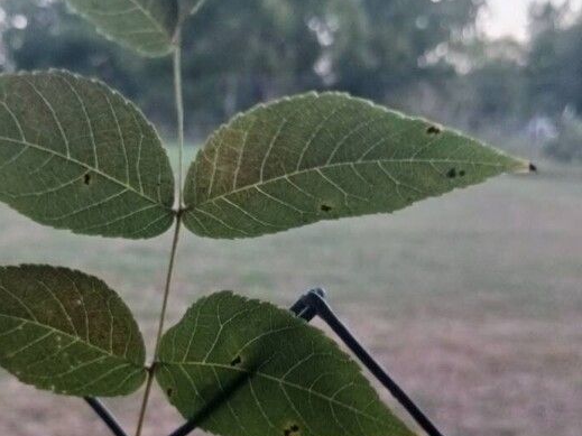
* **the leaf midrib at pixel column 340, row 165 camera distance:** 295 millimeters.
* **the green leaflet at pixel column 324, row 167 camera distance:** 296 millimeters.
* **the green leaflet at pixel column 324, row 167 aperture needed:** 26 millimeters.
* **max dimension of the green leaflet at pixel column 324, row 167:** 72 millimeters.
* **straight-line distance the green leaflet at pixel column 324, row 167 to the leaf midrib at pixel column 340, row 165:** 3 millimeters.
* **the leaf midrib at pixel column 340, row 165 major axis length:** 67 millimeters.
